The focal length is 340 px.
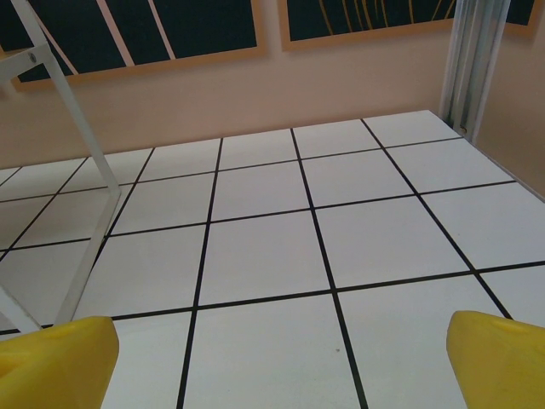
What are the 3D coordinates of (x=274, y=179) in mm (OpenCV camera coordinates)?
(3, -32, 373)

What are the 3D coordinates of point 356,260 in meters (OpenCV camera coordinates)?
(0.065, 0.040, 0.260)

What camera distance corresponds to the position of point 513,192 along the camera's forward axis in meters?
0.303

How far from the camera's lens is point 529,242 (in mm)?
252

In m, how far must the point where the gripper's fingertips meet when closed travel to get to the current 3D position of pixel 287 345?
0.127

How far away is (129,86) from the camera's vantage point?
44.4 cm

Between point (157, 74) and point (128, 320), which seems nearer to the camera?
point (128, 320)

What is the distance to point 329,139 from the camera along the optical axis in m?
0.435

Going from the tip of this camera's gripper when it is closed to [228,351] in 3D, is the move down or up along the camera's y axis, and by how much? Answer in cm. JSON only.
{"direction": "down", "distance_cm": 5.6}

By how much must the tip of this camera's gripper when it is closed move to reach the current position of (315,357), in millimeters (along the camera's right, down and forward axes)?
(24, 55, 107)

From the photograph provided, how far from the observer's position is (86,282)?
276mm

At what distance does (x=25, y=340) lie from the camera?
76 mm

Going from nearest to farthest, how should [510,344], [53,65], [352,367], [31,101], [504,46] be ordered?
[510,344], [352,367], [53,65], [504,46], [31,101]

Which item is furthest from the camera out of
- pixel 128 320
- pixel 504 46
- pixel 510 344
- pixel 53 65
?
pixel 504 46

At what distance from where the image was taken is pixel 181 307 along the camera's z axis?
0.801 feet

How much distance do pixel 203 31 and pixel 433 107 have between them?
13.18 inches

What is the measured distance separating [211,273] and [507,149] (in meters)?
0.358

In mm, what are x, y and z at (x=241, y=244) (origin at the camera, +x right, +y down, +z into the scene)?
(-27, 32, 291)

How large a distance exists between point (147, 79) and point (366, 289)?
382 millimetres

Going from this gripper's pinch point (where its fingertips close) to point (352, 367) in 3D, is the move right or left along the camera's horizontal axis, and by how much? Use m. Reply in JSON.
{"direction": "right", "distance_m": 0.044}

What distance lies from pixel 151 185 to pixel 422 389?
337mm

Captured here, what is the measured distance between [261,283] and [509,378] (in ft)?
0.635

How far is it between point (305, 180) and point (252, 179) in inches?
2.35

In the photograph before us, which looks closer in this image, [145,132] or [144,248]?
[144,248]

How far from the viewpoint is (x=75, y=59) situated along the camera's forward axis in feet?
1.379

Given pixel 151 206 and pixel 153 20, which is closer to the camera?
pixel 151 206

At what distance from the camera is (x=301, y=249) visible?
0.911ft
